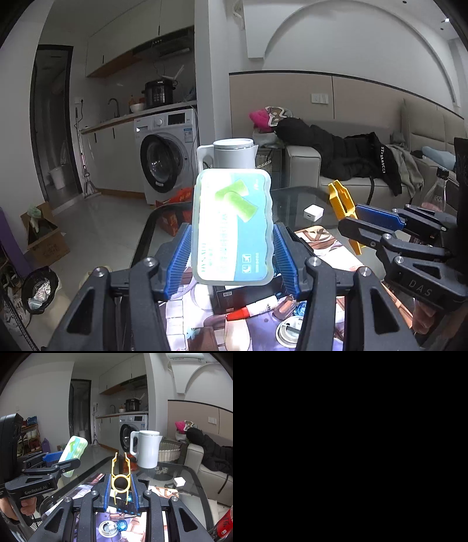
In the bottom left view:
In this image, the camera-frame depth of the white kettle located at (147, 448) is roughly 0.52 m.
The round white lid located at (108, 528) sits 0.19 m from the camera.
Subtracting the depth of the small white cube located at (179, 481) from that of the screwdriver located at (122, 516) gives -0.14 m.
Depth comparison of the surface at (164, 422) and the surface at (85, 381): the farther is the surface at (85, 381).
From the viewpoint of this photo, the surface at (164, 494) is 0.32 m away.
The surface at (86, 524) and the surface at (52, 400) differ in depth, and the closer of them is the surface at (86, 524).
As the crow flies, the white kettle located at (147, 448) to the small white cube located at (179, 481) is 0.27 m.
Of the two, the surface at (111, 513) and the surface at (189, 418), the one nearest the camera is the surface at (111, 513).
